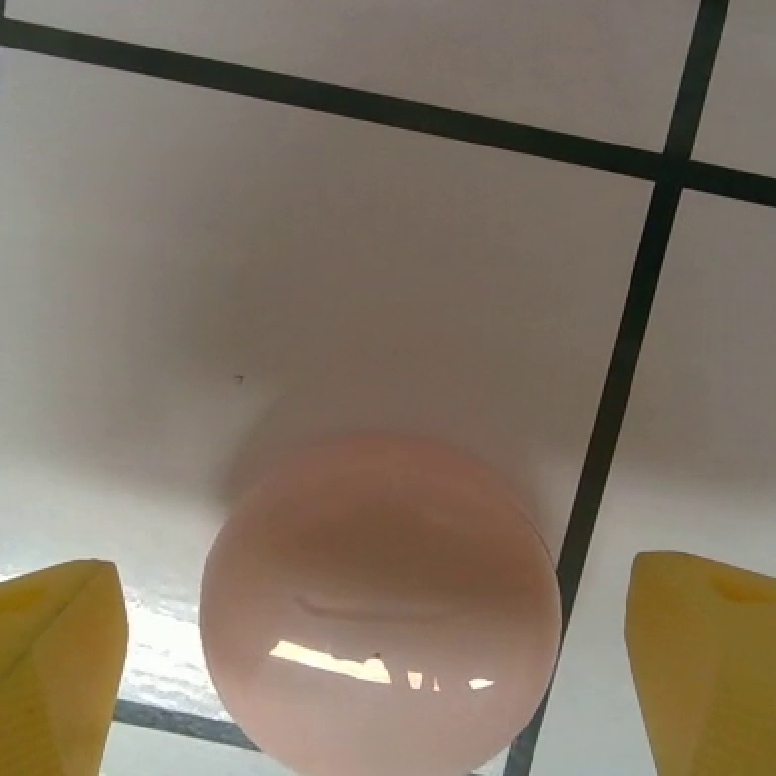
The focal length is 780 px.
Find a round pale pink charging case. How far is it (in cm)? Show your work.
Pixel: (381, 602)
Endpoints: (200, 606), (559, 606)
Span in the image = 559 - 200 = 359 px
Real span ~ 4.8 cm
Depth = focal length * real span / span in the image = 780 * 4.8 / 359 = 10.4 cm
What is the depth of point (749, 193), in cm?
11.1
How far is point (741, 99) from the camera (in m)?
0.109
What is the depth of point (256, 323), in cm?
11.5
